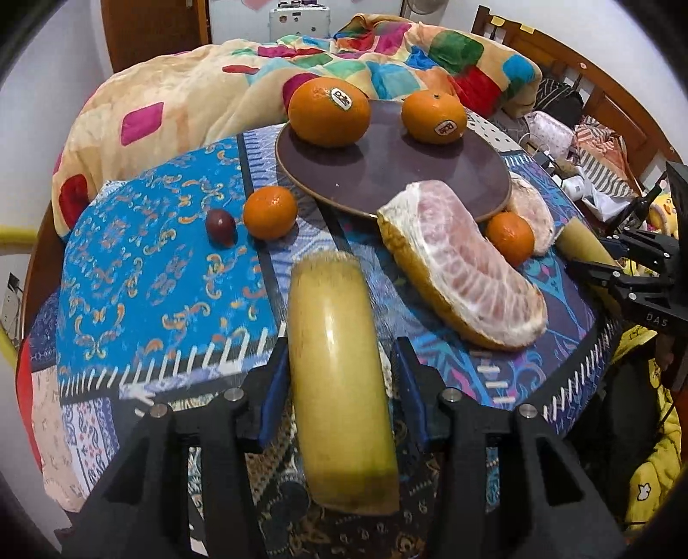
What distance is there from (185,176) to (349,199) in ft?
0.485

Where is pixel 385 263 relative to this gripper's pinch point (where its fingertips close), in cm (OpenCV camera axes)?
(2.3, -4.2, 2.0)

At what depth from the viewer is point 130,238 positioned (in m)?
0.154

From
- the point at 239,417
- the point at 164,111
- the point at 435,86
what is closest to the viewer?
the point at 239,417

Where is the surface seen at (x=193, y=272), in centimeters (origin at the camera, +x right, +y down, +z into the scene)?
(-9.2, -0.3, 14.2)

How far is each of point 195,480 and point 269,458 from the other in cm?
4.1

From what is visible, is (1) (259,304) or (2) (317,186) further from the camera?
(2) (317,186)

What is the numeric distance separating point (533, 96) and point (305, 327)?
0.871 metres

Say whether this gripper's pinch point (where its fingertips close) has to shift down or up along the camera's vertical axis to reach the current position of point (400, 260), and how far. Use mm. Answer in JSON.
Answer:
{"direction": "up", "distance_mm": 43}

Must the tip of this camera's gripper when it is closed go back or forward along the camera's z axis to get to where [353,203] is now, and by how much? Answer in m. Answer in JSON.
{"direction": "forward", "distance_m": 0.028}

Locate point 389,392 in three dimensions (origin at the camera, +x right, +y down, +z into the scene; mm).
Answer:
(21, 54, 114)

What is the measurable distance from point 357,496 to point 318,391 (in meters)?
0.043

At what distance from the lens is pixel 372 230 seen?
16.3cm

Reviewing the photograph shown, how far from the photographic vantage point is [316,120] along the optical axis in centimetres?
16.5

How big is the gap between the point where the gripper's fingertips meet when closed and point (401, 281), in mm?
48

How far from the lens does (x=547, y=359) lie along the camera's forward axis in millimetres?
122

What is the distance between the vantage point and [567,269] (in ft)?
0.523

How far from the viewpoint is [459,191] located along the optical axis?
0.599 feet

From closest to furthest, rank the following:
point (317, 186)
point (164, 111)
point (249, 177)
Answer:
point (317, 186)
point (249, 177)
point (164, 111)

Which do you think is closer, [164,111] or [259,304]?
[259,304]

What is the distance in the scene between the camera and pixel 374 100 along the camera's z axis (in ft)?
0.775

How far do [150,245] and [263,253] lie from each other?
3.58 inches

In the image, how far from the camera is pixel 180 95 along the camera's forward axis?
322 mm

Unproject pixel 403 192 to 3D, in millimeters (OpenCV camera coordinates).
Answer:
(31, -45, 133)

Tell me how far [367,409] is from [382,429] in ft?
0.033

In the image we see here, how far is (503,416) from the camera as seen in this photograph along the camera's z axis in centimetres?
6.2

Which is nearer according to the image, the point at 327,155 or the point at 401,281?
the point at 401,281
